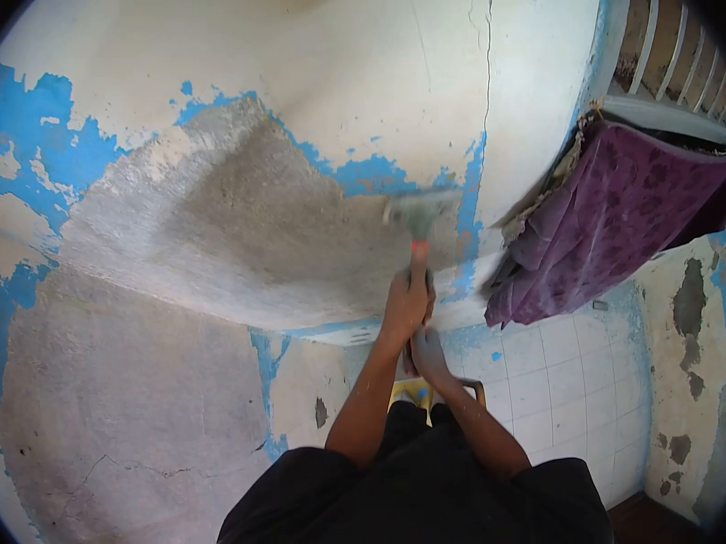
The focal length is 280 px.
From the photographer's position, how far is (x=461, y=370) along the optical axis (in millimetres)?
1719

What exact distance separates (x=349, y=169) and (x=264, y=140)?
0.102 m

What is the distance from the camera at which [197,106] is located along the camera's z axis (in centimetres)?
17.8

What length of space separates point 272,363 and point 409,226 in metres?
0.916

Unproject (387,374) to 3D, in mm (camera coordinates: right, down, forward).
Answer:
(35, 148, 383)

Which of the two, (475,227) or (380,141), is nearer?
(380,141)

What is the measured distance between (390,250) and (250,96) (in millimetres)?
386

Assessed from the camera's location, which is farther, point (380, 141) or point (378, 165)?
point (378, 165)

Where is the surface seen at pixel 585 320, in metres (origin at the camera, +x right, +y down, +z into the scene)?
(1.639, 0.335, 1.543)

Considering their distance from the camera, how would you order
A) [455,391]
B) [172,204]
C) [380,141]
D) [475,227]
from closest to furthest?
[380,141] → [172,204] → [455,391] → [475,227]

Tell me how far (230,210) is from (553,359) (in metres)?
2.046

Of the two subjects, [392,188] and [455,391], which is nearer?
[392,188]

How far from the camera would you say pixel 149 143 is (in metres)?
0.194

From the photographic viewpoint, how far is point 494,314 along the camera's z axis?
77.4 cm

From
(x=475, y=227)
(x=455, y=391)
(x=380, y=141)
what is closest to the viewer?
(x=380, y=141)

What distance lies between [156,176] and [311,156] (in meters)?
0.182

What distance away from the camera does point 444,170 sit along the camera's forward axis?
0.314 meters

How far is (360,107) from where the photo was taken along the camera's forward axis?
22.3 centimetres

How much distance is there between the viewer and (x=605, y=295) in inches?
60.82

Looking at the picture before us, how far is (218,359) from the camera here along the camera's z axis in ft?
2.520

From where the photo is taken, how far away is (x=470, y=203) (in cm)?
38.7

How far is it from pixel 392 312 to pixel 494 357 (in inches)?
64.12

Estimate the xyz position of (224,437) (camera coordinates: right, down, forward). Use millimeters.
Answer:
(-425, 504, 669)
